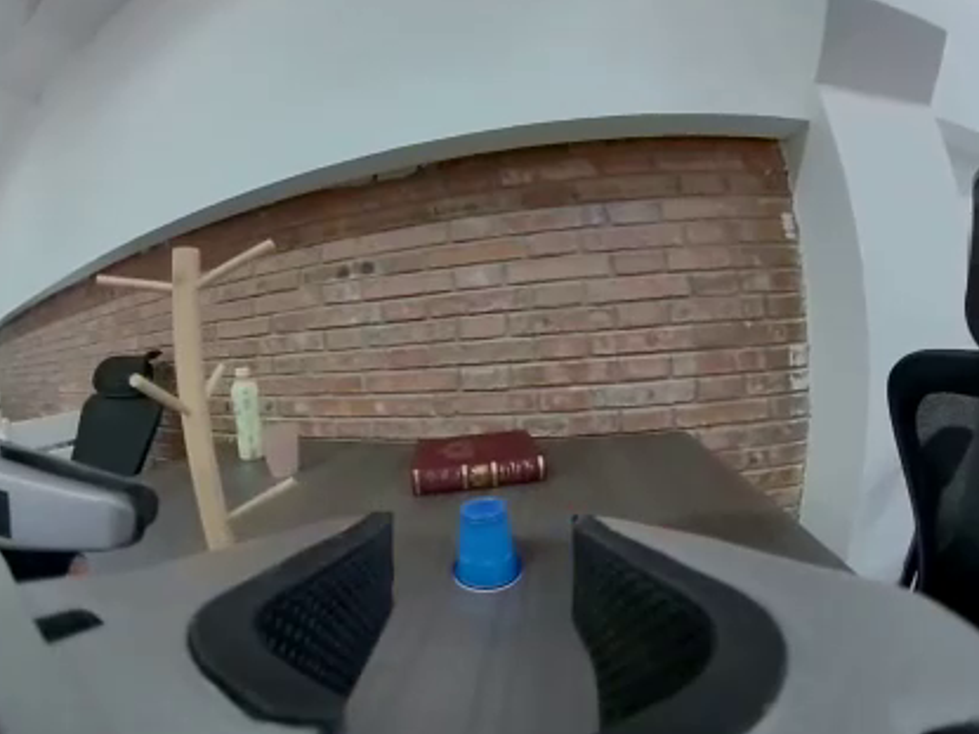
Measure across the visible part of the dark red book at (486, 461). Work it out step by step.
True size ≈ 21.8 cm
Opposite edges: (411, 469), (543, 456)
Size in the image = √((543 - 411)² + (469 - 456)²) = 133 px
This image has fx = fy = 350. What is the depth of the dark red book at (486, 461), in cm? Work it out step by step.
Depth = focal length · true size / size in the image = 350 · 21.8 / 133 = 57.4 cm
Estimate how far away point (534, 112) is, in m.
0.646
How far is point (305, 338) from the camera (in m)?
0.921
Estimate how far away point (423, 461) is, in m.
0.586
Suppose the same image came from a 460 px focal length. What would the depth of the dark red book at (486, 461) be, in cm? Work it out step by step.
Depth = focal length · true size / size in the image = 460 · 21.8 / 133 = 75.4 cm
